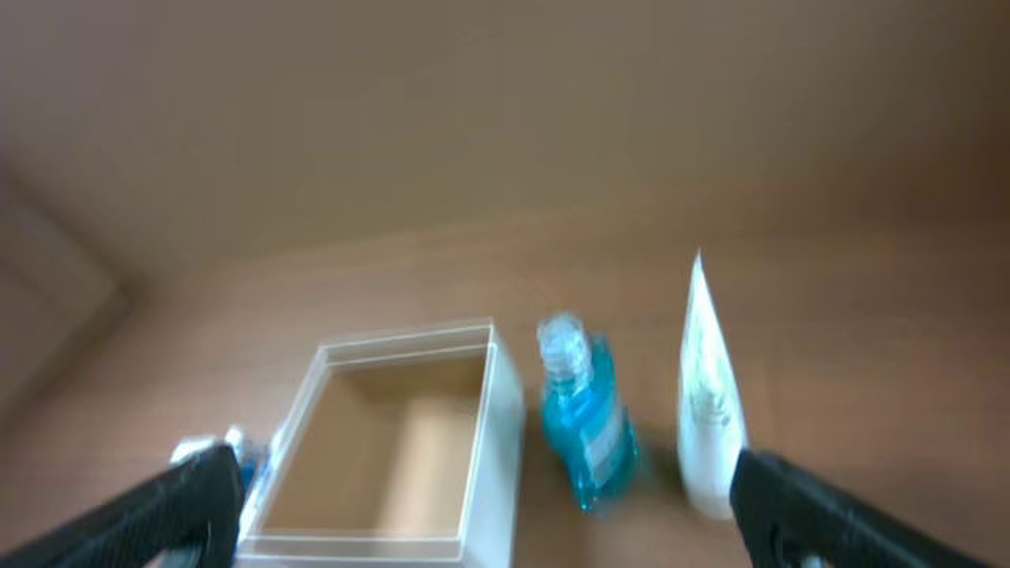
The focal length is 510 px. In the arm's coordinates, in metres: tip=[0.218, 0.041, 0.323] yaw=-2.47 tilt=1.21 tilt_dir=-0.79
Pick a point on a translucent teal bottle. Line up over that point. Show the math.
Translucent teal bottle: at (584, 412)
Where the gripper would land: below the image
Gap right in the image ≈ -0.010 m
Gap up in the image ≈ 0.140 m
Image right, in the arm's axes = (cos(yaw), sin(yaw)) = (cos(-2.47), sin(-2.47)) = (-0.783, -0.622)
Image up, in the arm's axes = (-sin(yaw), cos(yaw)) = (0.622, -0.783)
Move = gap right · image right + gap up · image up = -0.010 · (-0.783, -0.622) + 0.140 · (0.622, -0.783) = (0.095, -0.103) m
Goal = tip + move = (0.218, 0.041) + (0.095, -0.103) = (0.313, -0.062) m
Distance to move = √(0.095² + (-0.103)²) = 0.140 m
Lined up already (within 0.02 m)? 0.140 ≥ 0.02, so no
